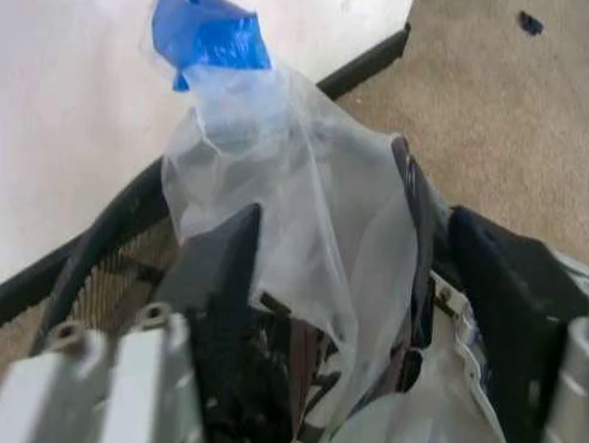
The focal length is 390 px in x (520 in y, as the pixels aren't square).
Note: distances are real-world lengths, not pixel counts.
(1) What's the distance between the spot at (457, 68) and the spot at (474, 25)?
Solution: Estimated: 120 mm.
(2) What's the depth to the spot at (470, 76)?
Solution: The depth is 767 mm.
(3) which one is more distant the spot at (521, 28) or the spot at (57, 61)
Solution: The spot at (521, 28) is the more distant one.
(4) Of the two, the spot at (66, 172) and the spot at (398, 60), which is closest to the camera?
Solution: Pretty sure it's the spot at (66, 172).
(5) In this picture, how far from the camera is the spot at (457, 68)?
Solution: Somewhere near 773 mm.
